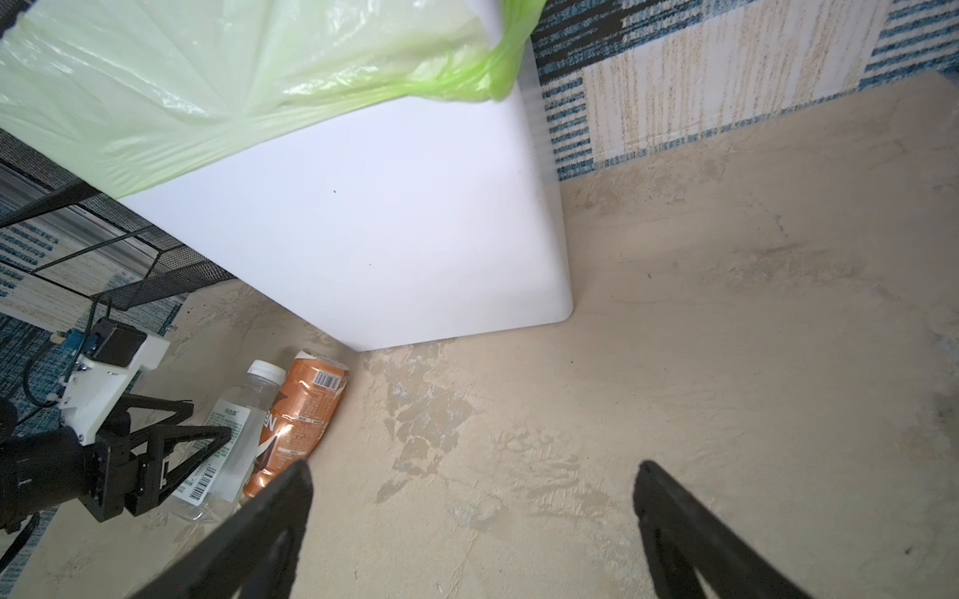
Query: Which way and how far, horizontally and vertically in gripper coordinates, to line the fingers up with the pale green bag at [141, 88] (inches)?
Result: left by 6.1, up by 3.8
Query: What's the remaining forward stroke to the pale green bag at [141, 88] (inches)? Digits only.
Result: 4.9
